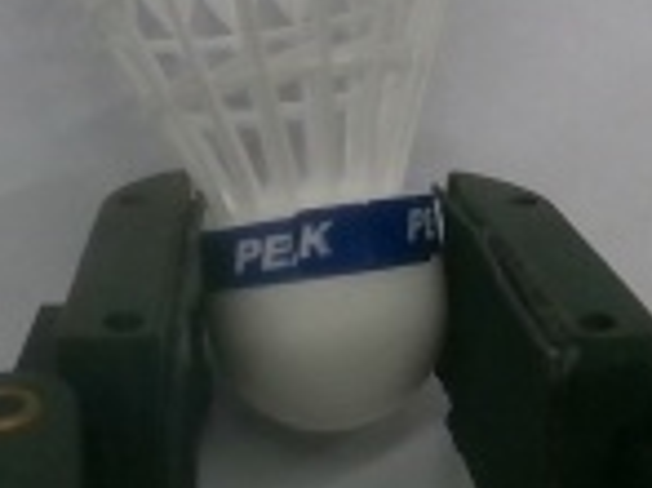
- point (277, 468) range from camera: 4 in
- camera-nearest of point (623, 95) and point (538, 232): Point (538, 232)
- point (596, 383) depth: 3 in
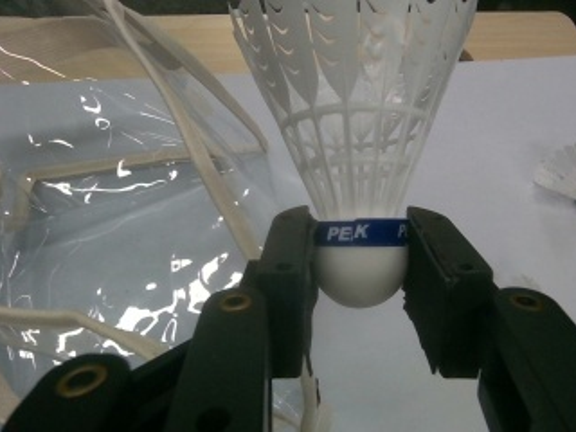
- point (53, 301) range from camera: 13 in
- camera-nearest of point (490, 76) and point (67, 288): Point (67, 288)
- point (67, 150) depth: 14 in
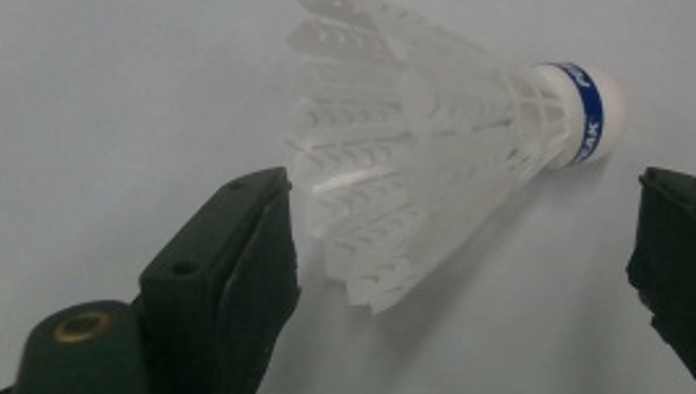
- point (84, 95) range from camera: 6 in
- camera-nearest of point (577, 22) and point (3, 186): Point (3, 186)
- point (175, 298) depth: 3 in
